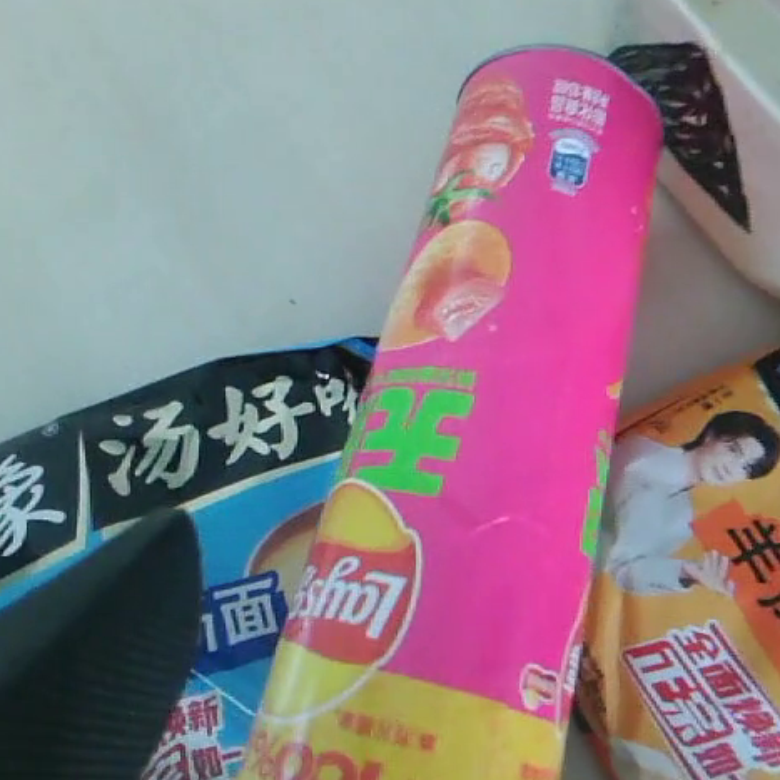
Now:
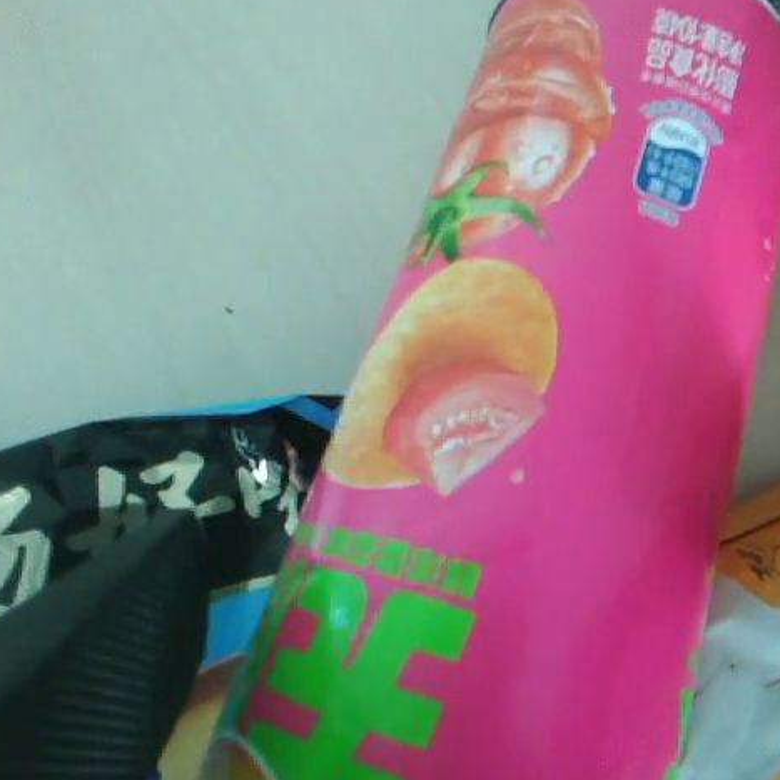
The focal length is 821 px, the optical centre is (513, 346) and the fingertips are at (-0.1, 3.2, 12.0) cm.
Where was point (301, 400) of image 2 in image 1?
[352, 340]
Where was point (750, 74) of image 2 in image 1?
[614, 112]
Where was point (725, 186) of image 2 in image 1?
[602, 175]
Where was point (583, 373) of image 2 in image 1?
[528, 266]
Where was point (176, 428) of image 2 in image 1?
[274, 359]
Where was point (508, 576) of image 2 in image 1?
[492, 375]
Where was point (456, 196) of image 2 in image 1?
[445, 192]
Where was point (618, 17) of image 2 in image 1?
[533, 86]
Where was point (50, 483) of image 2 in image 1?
[195, 396]
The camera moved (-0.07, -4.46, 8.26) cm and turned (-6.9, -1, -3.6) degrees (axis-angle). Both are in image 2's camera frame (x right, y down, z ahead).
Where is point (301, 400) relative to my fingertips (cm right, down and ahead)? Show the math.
Same point in image 1: (352, 340)
Lens distortion: small
Without the rotation = (352, 340) rotated by (6.9, 1, 3.6) degrees = (369, 231)
Shift in y = 231 - 400 = -169 px
Pixels from centre = 231 - 346 = -115 px
Depth = (focal length × move down - pixels from centre × move ahead) / shift = (821 × (-4.46) - (-115) × 8.26) / (-169) = (-3661.66 - (-949.9)) / (-169) = -2711.76 / (-169) = 16.0 cm
Right of the camera = (x - centre x) × depth / focal length = (301 - 513) × 16.0 / 821 = -4.1 cm
Down from the camera = (y - centre y) × depth / focal length = (400 - 346) × 16.0 / 821 = 1.1 cm
From the fingertips = (right, down, depth) - fingertips = (-4.1, 1.1, 16.0) - (-0.1, 3.2, 12.0) = (-4.0, -2.1, 4.0) cm
Between the fingers? no
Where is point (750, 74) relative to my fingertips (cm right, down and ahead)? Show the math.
Same point in image 1: (614, 112)
Lens distortion: small
Without the rotation = (614, 112) rotated by (6.9, 1, 3.6) degrees = (652, 8)
Shift in x = 652 - 750 = -98 px
Pixels from centre = 652 - 513 = 139 px
Depth = (focal length × move right - pixels from centre × move ahead) / shift = (821 × (-0.07) - 139 × 8.26) / (-98) = (-57.47 - 1148.14) / (-98) = -1205.61 / (-98) = 12.3 cm
Right of the camera = (x - centre x) × depth / focal length = (750 - 513) × 12.3 / 821 = 3.6 cm
Down from the camera = (y - centre y) × depth / focal length = (74 - 346) × 12.3 / 821 = -4.1 cm
From the fingertips = (right, down, depth) - fingertips = (3.6, -4.1, 12.3) - (-0.1, 3.2, 12.0) = (3.7, -7.3, 0.3) cm
Between the fingers? no
